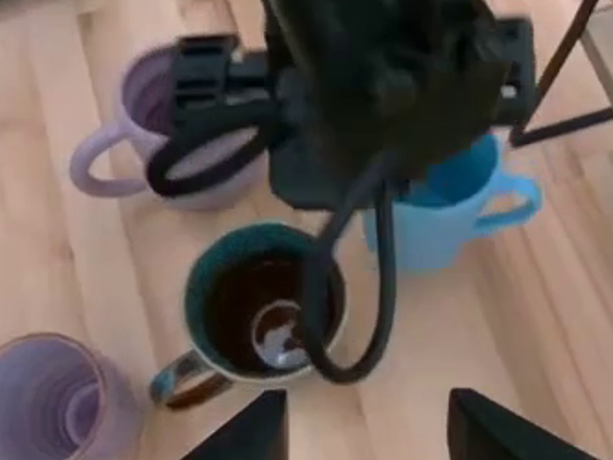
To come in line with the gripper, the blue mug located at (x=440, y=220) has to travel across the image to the left.
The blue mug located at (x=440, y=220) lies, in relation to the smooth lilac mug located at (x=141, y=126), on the right side of it in the image.
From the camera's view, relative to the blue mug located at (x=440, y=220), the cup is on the left.
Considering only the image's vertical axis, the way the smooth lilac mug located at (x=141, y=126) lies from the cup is up.
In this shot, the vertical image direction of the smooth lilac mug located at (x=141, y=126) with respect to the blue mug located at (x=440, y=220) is up.
